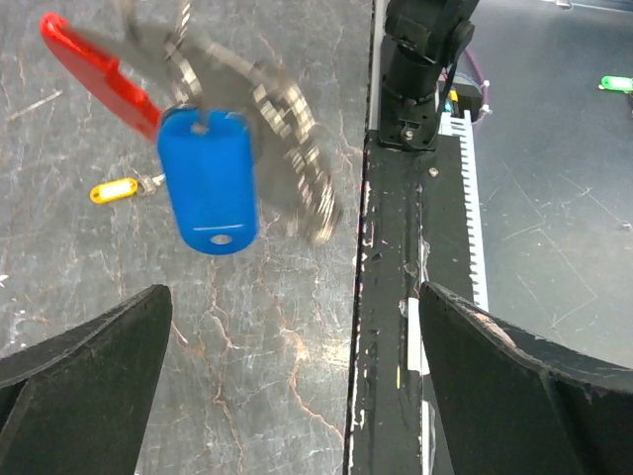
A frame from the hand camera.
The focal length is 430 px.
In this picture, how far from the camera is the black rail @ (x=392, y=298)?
0.418 metres

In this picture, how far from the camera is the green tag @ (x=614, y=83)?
0.600 metres

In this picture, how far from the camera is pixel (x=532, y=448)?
0.079 metres

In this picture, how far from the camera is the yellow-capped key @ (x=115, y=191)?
0.433 metres

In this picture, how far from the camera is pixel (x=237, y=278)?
0.410 metres

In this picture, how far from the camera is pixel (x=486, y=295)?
0.430 metres

